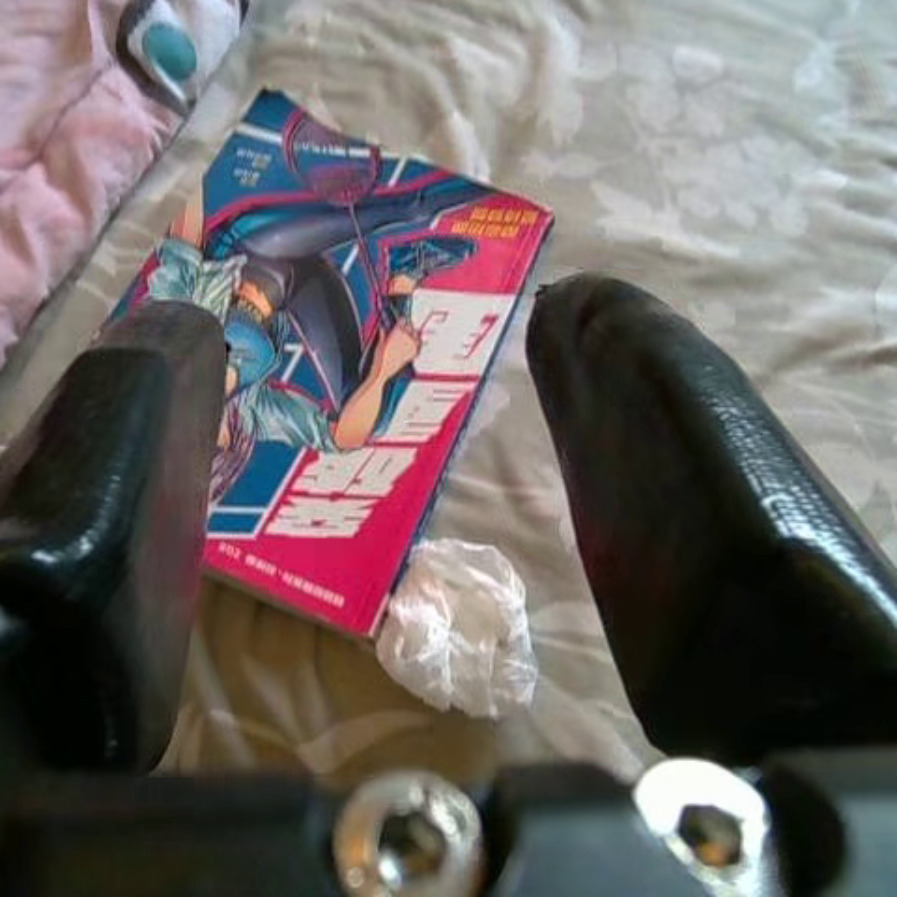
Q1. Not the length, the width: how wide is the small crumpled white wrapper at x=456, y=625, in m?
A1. Roughly 0.047 m.

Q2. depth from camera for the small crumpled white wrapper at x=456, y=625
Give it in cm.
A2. About 24.0 cm from the camera.

